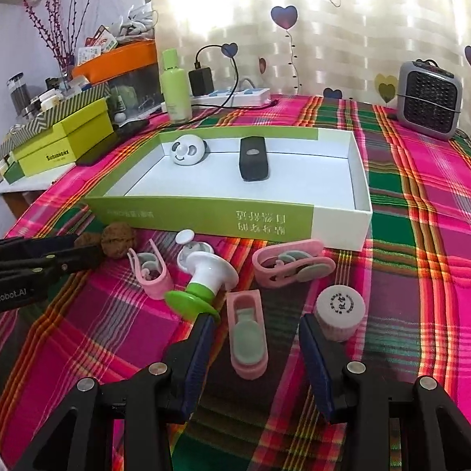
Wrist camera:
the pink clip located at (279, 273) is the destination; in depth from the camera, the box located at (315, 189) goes closer
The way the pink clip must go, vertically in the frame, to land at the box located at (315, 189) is up.
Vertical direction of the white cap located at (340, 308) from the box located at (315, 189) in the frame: down
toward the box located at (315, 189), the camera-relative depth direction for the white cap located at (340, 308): farther
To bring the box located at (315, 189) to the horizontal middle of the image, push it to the left.
